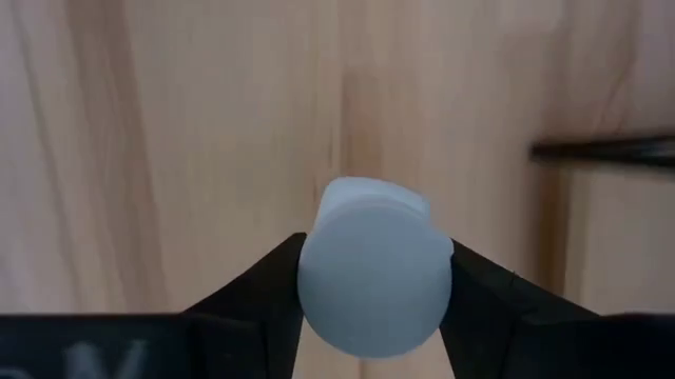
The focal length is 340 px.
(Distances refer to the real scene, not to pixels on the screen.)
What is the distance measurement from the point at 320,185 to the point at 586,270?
0.155m

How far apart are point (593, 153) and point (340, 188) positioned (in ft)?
0.481

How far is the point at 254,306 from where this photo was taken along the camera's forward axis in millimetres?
61

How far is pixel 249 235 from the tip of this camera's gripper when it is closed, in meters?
0.112

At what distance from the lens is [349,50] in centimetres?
19.0

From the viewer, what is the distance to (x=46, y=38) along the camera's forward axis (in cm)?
17.1

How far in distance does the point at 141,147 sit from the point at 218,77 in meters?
0.057

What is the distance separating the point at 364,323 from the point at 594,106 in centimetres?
22.2

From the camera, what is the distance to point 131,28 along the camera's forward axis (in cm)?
17.5

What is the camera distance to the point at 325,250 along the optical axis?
0.271 feet

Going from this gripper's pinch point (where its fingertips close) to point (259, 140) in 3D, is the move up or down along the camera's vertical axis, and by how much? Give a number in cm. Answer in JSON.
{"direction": "up", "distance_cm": 4.9}

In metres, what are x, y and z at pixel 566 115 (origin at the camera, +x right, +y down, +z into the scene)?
(0.143, -0.049, 0.214)

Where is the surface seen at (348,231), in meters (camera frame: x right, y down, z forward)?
(0.002, 0.009, 0.082)

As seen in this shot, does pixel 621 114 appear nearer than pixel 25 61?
No

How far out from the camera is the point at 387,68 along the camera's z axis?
19.5cm

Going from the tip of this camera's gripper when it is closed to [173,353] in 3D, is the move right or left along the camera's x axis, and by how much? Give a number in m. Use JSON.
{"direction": "left", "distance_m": 0.027}

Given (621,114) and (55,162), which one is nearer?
(55,162)

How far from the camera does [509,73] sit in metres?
0.204

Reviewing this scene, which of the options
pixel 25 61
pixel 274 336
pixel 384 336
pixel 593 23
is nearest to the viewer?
pixel 274 336

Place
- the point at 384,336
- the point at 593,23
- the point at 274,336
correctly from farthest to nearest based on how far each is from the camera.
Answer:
the point at 593,23
the point at 384,336
the point at 274,336

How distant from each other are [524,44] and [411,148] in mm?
92

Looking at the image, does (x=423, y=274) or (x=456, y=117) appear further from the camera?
(x=456, y=117)

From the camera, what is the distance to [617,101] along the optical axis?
216mm

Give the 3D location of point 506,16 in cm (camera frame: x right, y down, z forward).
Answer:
(9.8, -10.4, 19.8)

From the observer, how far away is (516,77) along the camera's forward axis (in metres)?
0.205

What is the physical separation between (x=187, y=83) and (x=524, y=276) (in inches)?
9.55

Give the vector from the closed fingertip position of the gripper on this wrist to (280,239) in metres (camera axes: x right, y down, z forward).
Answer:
(-0.046, 0.009, 0.095)
